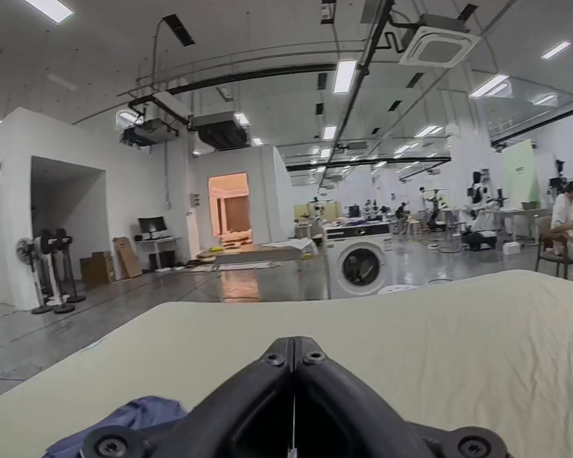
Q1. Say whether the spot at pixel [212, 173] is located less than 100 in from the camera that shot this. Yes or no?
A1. No.

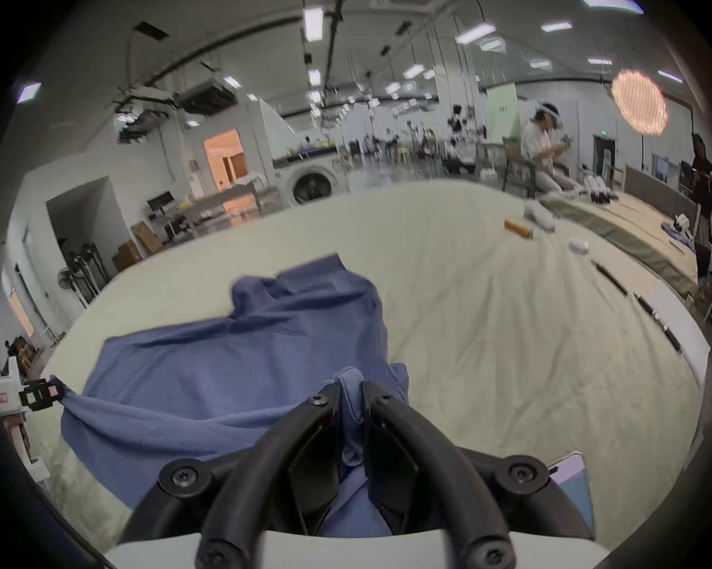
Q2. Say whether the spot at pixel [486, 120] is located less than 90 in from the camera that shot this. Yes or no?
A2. No.

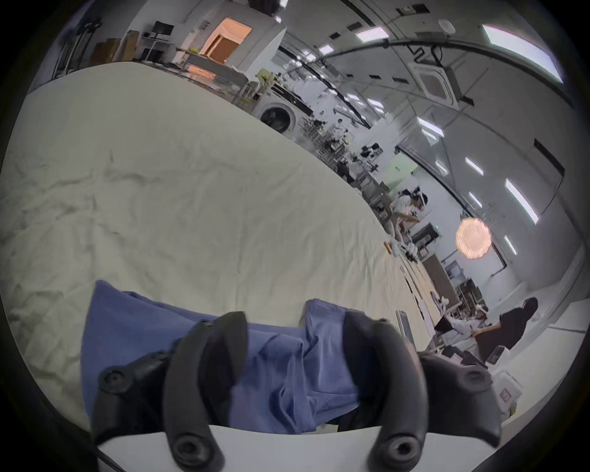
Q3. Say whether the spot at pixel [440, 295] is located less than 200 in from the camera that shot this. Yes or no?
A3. Yes.

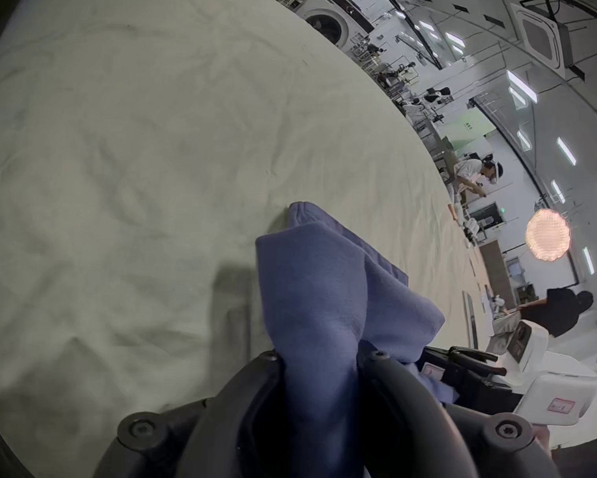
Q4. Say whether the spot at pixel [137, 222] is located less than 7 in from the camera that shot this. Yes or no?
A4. Yes.

